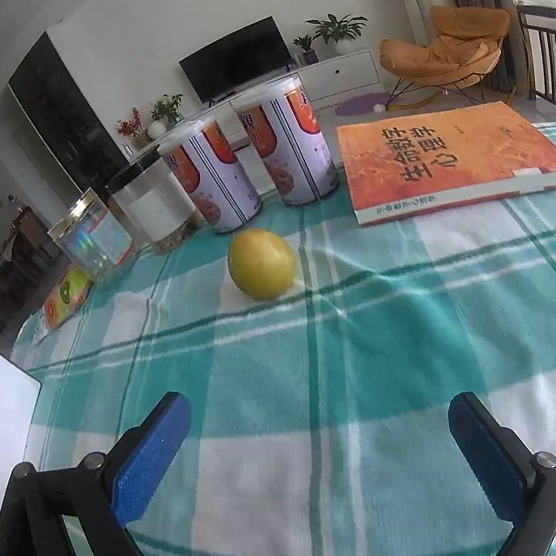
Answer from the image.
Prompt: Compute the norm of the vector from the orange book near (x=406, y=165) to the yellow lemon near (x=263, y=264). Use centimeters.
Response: 14.7 cm.

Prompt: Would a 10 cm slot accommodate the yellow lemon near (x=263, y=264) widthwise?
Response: Yes.

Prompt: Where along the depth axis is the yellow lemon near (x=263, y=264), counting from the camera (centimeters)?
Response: 20.4 cm.

